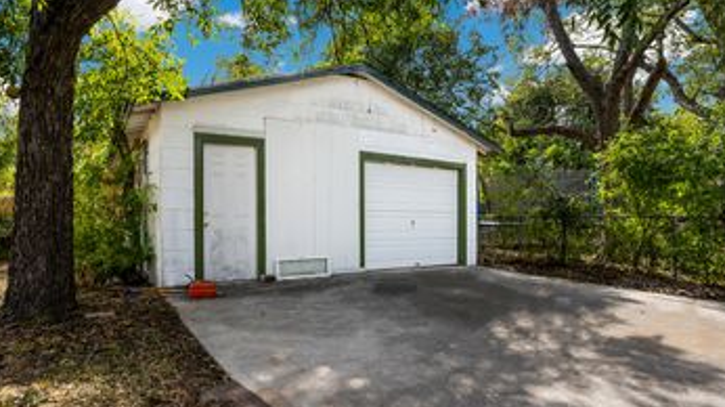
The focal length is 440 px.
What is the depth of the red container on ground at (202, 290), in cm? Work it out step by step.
Edges: (186, 289), (218, 289)
Real span ~ 39.9 cm
Apparent span = 218 - 186 = 32 px
Distance = focal length * real span / apparent span = 440 * 39.9 / 32 = 548.6 cm
